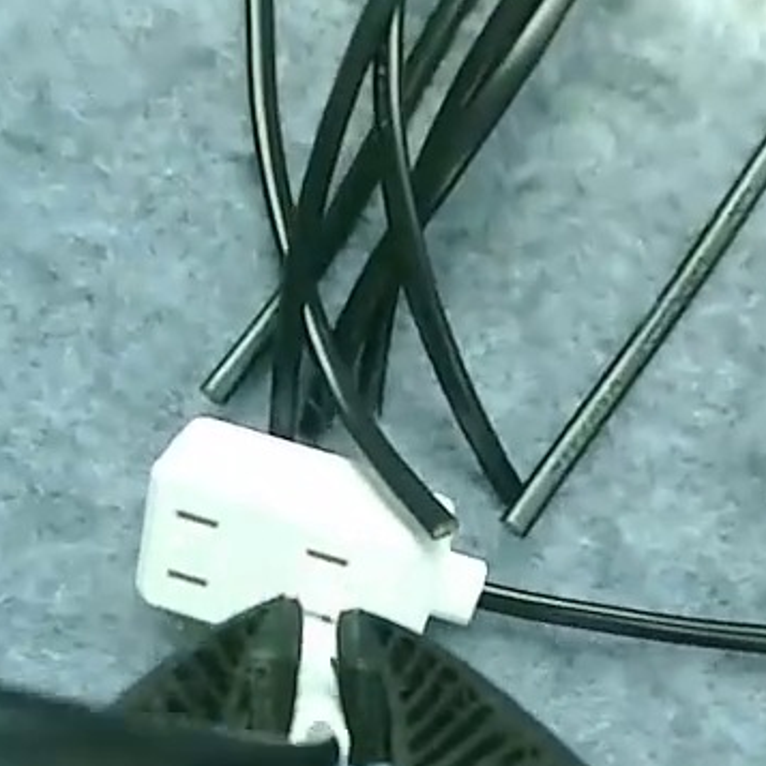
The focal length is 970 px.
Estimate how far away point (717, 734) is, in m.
0.172
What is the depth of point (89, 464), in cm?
17.9
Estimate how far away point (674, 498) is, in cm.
17.0
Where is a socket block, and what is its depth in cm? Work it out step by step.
Pixel: (256, 522)
Edges: (145, 504), (482, 588)
Size in the image = √((482 - 145)² + (588 - 504)²) = 347 px
Physical size ≈ 5.6 cm
Depth = focal length · physical size / size in the image = 970 · 5.6 / 347 = 15.7 cm
